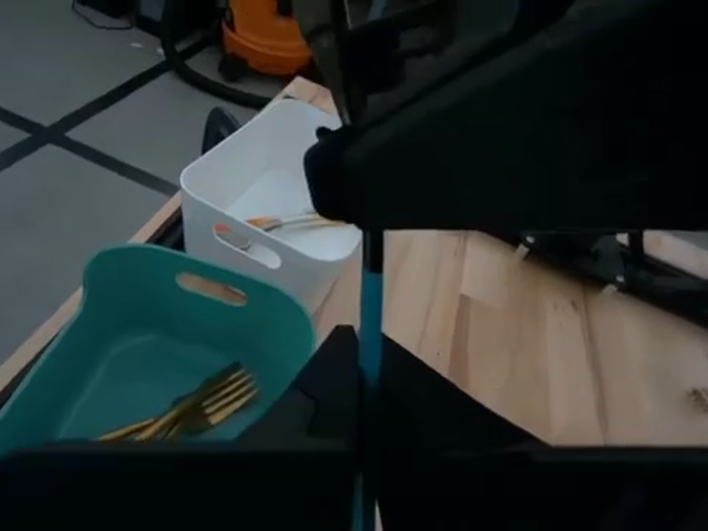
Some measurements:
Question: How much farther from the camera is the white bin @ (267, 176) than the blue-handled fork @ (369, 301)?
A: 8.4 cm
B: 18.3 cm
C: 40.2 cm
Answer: C: 40.2 cm

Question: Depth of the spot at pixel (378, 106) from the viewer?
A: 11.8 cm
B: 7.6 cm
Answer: B: 7.6 cm

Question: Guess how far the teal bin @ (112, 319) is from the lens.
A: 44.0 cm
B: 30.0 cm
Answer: B: 30.0 cm

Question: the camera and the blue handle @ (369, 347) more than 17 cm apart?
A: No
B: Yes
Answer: A: No

